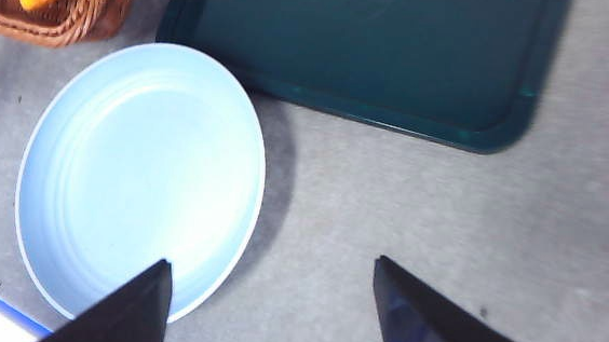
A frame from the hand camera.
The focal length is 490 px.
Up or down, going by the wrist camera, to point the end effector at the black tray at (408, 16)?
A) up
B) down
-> A
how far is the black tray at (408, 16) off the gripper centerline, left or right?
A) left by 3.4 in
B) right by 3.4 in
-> B
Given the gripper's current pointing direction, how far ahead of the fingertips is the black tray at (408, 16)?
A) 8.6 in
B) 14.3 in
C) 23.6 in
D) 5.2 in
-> A
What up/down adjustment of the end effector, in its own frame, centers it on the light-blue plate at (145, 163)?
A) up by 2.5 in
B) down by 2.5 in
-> B
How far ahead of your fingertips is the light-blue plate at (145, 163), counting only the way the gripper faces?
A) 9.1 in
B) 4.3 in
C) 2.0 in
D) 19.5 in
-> A
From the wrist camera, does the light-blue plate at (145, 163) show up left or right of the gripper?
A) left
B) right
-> A
